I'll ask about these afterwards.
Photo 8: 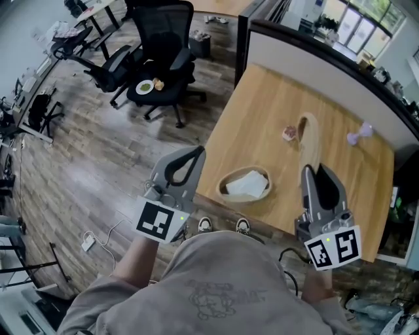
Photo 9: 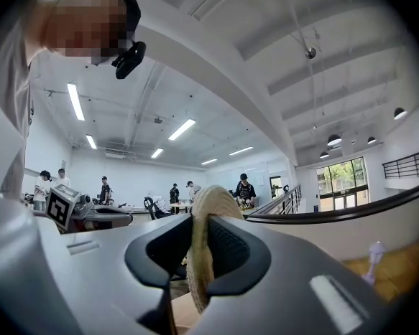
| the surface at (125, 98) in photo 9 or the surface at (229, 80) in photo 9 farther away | surface at (125, 98) in photo 9 |
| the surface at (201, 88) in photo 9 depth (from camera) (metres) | 2.48 |
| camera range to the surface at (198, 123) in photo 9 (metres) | 4.05 |
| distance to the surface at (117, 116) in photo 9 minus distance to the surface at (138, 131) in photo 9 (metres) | -1.06 |
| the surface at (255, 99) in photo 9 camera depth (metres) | 1.28 |
